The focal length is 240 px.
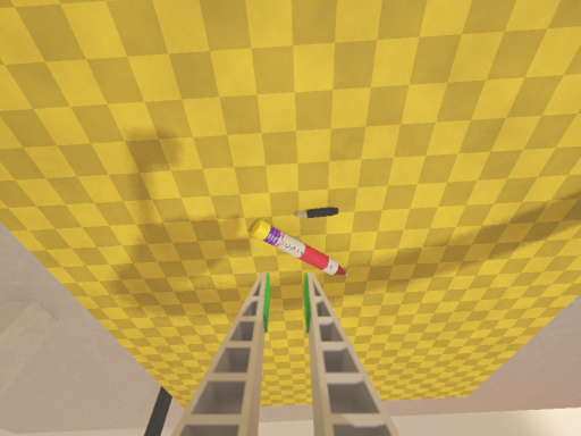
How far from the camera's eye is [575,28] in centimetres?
16.3

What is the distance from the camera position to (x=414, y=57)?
17.1 centimetres

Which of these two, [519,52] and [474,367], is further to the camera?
[474,367]

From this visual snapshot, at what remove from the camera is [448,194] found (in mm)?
241

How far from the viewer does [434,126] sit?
20.0 centimetres

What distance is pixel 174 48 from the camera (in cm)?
16.4

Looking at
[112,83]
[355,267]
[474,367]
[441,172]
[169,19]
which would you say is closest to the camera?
[169,19]

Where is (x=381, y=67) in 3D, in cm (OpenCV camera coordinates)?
(6.6, -10.9, 17.4)

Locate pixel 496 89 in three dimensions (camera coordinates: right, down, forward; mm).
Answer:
(158, -99, 184)

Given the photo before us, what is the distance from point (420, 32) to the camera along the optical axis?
16.2 cm

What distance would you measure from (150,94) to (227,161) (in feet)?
0.241

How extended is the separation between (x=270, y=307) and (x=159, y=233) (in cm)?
18.3

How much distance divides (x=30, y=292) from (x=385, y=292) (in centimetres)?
240.1

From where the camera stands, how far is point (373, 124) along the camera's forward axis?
198 millimetres

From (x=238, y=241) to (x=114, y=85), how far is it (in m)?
0.172

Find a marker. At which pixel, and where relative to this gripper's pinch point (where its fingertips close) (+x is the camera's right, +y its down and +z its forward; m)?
(296, 248), offset (0.008, 0.000, 0.136)

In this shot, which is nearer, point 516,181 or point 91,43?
point 91,43

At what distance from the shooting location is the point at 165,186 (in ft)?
0.747

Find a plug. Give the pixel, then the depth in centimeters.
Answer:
[319, 212], 24.0 centimeters
